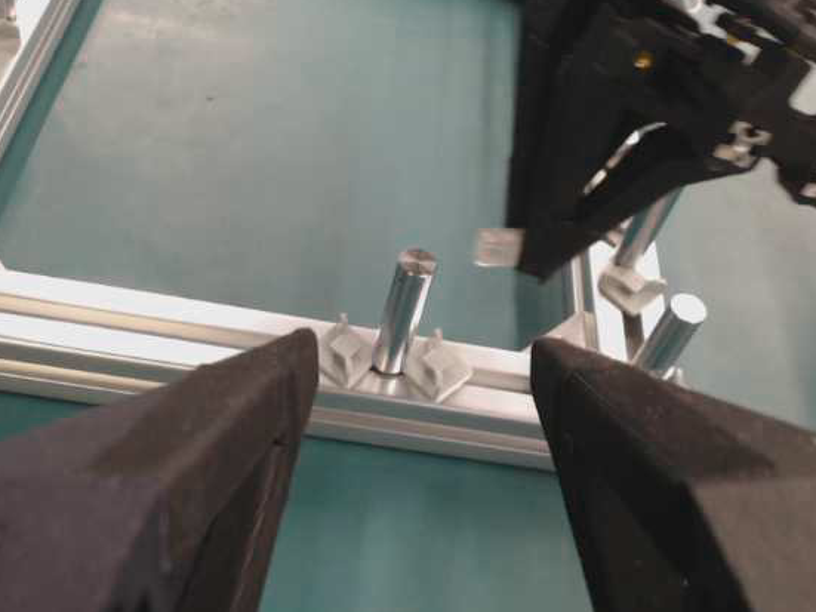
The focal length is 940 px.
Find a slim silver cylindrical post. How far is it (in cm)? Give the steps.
Position in the image: (413, 274)
Endpoints: (385, 306), (420, 317)
Size in the image = sqrt((420 - 385)^2 + (317 - 306)^2) = 37 px
Actual size: about 1.2 cm
Distance = focal length * actual size / size in the image = 940 * 1.2 / 37 = 30.5 cm
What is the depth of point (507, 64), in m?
0.505
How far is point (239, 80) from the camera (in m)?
0.451
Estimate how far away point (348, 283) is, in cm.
38.4
